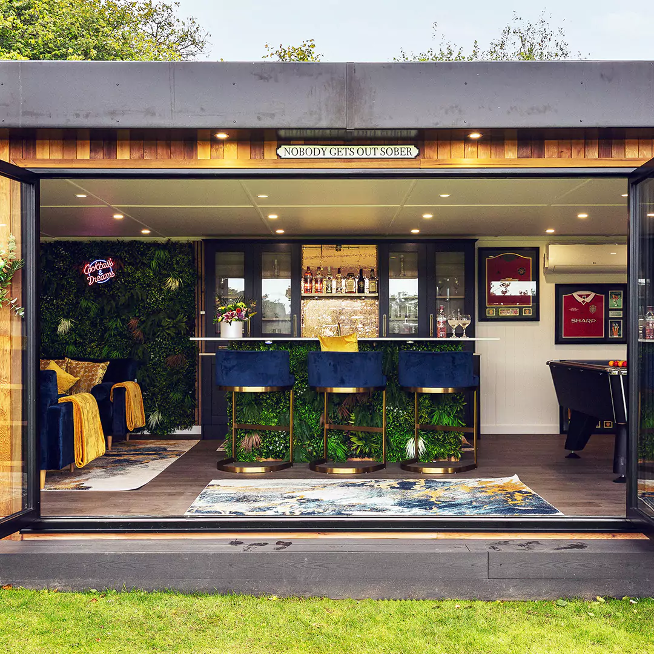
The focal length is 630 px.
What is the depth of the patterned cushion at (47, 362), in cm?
698.8
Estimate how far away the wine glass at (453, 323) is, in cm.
604.3
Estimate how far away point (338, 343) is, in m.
5.734
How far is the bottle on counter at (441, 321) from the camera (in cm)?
720.7
